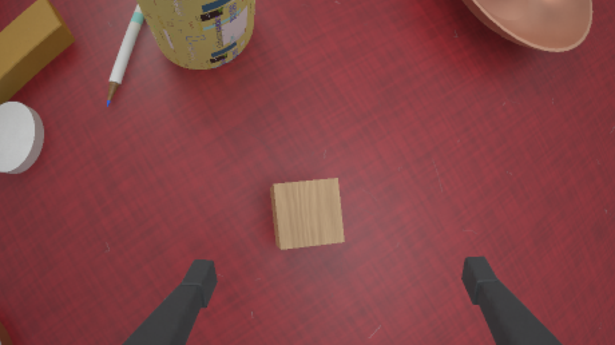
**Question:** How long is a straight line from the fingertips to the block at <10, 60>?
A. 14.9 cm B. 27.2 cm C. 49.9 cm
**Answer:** B

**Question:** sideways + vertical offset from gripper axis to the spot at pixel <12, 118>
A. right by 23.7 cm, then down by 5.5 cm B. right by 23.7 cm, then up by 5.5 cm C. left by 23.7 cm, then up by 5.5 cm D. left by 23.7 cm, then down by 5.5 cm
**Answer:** C

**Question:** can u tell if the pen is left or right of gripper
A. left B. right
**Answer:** A

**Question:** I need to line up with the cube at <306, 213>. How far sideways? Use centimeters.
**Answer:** left by 1.9 cm

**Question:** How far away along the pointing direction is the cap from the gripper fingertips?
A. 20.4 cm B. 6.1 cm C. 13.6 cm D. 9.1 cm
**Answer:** D

